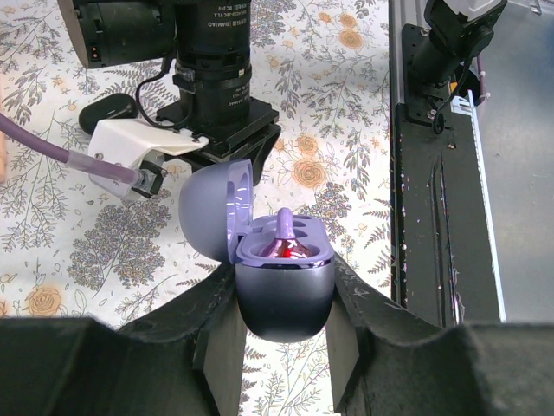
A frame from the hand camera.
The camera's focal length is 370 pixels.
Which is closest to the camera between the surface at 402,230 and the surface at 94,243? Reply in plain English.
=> I'd say the surface at 94,243.
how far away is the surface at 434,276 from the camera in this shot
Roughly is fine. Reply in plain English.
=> Its depth is about 43 centimetres.
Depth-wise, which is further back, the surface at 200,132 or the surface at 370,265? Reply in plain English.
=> The surface at 370,265 is deeper.
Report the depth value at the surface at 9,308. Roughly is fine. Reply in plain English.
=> Estimated at 35 centimetres.
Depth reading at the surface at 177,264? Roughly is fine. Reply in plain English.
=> Maybe 39 centimetres.
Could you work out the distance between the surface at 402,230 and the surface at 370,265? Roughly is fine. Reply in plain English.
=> Straight line: 7 centimetres.
